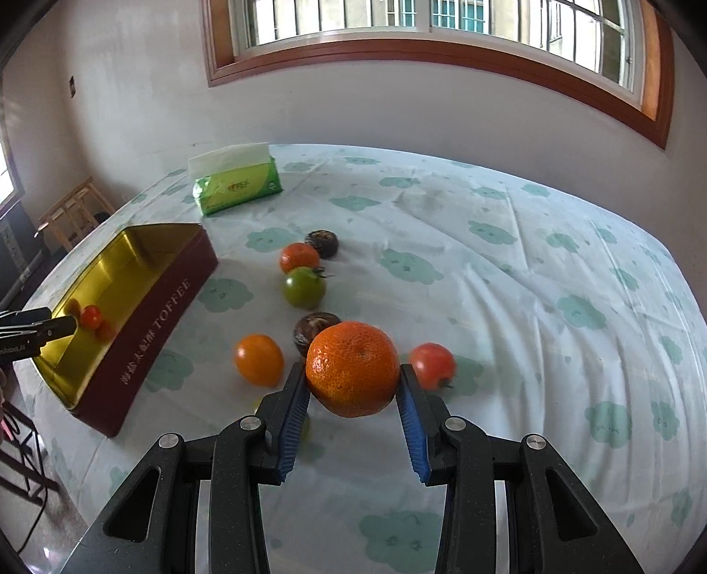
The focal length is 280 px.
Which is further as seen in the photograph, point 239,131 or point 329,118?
point 239,131

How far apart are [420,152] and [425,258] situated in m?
0.577

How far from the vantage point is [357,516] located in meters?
0.124

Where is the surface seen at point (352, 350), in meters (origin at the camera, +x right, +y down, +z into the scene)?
(0.000, 0.024, 0.103)

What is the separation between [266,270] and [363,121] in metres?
0.654

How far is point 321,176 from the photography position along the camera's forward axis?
45.4cm

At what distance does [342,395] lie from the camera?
0.097 m

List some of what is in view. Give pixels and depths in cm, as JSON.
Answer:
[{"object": "tabletop", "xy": [531, 309], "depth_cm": 22.8}, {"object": "pebbly-skinned orange mandarin", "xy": [353, 368], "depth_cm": 9.9}, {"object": "green tomato", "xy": [304, 287], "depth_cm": 22.3}, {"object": "red tomato", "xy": [433, 365], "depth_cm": 17.0}, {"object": "smooth orange fruit", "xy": [258, 359], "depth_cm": 17.5}, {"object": "wrinkled dark fruit", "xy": [322, 242], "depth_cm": 28.3}]

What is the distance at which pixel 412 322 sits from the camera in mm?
228

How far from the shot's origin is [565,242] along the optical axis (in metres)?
0.311

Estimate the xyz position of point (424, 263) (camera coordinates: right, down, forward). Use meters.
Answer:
(0.073, -0.025, 0.280)

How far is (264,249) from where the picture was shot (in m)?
0.308

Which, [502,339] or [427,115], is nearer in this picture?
[502,339]

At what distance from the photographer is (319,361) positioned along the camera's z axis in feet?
0.341

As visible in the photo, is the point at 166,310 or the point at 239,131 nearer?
the point at 166,310

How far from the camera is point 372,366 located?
0.100 meters

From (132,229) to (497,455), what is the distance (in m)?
0.441

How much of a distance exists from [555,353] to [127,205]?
818 mm
